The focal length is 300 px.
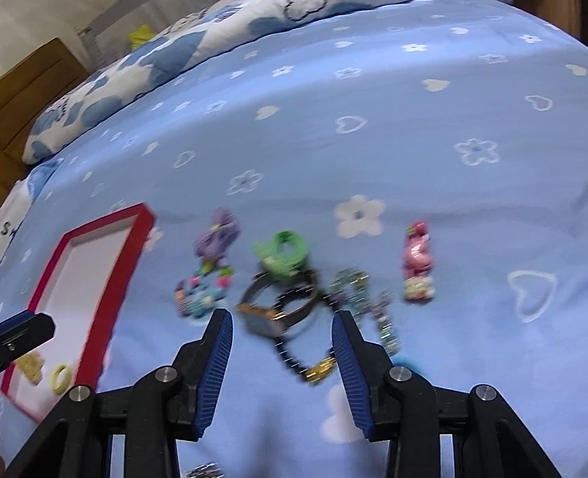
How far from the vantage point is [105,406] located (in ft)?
0.206

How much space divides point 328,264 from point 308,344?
63 mm

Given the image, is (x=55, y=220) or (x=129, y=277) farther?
(x=55, y=220)

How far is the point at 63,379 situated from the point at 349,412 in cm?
30.1

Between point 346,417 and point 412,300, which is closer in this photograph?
point 346,417

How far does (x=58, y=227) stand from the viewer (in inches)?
19.50

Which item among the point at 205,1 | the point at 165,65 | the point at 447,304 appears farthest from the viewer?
the point at 205,1

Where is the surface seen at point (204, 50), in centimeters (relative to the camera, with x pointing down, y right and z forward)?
(-58.6, -26.8, 77.2)

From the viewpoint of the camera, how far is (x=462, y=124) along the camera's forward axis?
26.5 cm

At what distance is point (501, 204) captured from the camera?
0.642 feet

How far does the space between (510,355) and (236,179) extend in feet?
1.023

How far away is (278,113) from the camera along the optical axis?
402 mm

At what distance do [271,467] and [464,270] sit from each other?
6.85 inches

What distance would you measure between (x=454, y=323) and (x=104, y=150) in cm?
82.2

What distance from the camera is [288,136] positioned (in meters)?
0.355

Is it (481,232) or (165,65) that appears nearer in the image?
(481,232)

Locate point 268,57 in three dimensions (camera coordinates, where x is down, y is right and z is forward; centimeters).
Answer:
(-41.1, -5.3, 59.3)

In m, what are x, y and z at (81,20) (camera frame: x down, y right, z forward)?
(-1.356, -1.277, 1.117)

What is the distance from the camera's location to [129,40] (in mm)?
1270

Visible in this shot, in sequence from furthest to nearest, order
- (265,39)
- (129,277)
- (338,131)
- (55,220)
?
1. (265,39)
2. (55,220)
3. (338,131)
4. (129,277)

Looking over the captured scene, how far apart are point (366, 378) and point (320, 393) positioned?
0.102 meters

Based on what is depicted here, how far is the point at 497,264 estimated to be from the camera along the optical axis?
171 millimetres

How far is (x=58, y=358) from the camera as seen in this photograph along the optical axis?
0.257 metres
